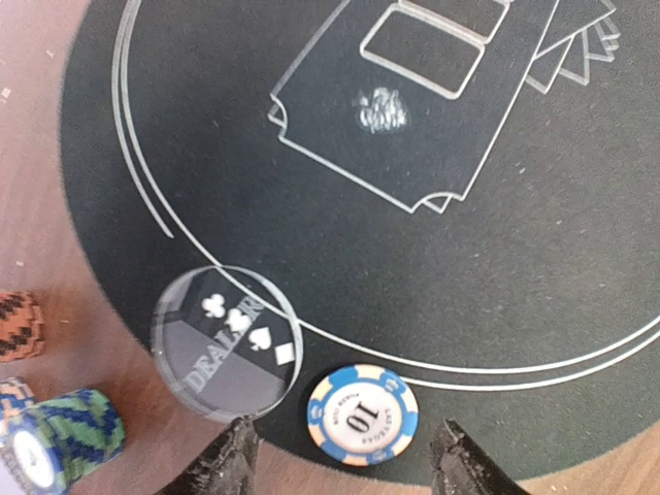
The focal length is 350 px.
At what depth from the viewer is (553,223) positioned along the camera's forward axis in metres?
0.118

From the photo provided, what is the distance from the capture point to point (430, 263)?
0.400ft

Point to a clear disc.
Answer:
(228, 341)

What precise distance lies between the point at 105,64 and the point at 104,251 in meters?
0.107

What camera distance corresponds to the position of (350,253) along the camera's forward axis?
0.410 feet

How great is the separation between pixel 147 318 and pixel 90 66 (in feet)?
0.492

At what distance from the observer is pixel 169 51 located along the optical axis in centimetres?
13.8

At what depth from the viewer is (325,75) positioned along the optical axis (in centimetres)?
12.9

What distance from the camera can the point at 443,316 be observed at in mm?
121

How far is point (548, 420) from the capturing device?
4.49 inches

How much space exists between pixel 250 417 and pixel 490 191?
0.125 metres

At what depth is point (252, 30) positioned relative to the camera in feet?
0.437

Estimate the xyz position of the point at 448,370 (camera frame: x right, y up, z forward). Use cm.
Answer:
(4.0, -4.2, 12.0)

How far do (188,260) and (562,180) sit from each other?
0.507 feet

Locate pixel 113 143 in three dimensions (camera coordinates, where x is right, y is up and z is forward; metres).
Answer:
(-0.110, 0.056, 0.138)

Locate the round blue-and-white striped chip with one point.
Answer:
(363,418)
